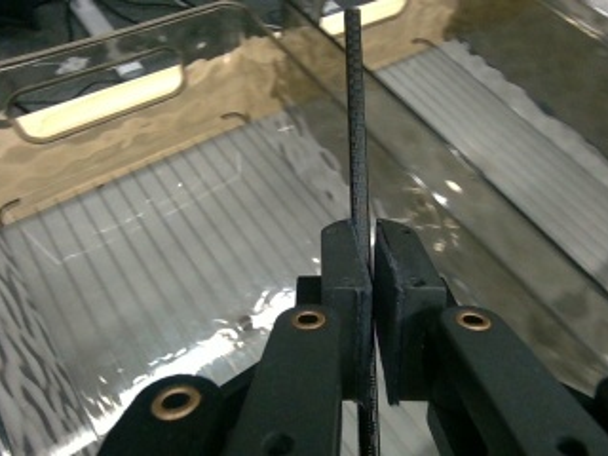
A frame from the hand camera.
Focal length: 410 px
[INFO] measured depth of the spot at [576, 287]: 150 mm
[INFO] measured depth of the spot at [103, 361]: 189 mm
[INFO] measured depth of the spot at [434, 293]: 75 mm
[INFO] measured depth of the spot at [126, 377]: 187 mm
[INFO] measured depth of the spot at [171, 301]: 206 mm
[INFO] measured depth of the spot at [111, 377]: 186 mm
